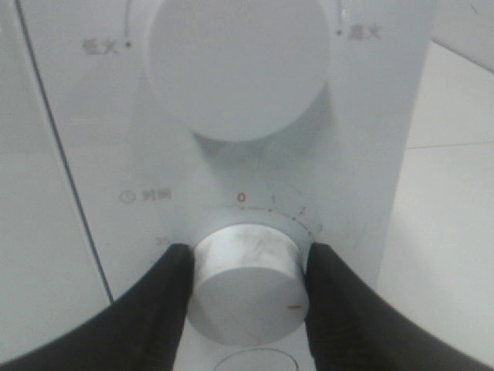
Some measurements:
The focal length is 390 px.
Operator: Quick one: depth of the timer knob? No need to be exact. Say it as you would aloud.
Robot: Four inches
